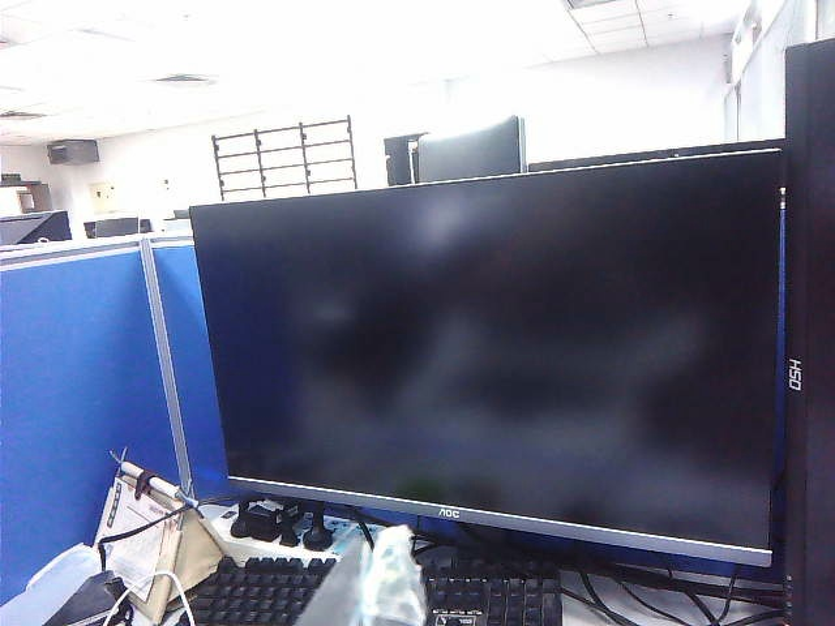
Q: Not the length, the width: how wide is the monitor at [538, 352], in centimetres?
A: 36.2 centimetres
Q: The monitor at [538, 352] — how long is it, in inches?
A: 24.0 inches
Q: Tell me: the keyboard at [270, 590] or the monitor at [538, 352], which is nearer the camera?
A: the monitor
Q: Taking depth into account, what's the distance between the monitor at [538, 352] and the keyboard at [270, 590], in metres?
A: 0.431 metres
